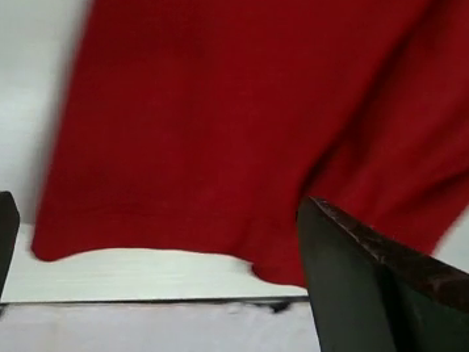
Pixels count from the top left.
How far is the red cloth @ [335, 11] beyond where the jaws currently end, along the gripper axis?
a) 9 centimetres
b) 6 centimetres
c) 14 centimetres
d) 23 centimetres
Answer: a)
For the next grasp on the red cloth @ [335, 11], shift left or shift right?
a) left
b) right
Answer: b)
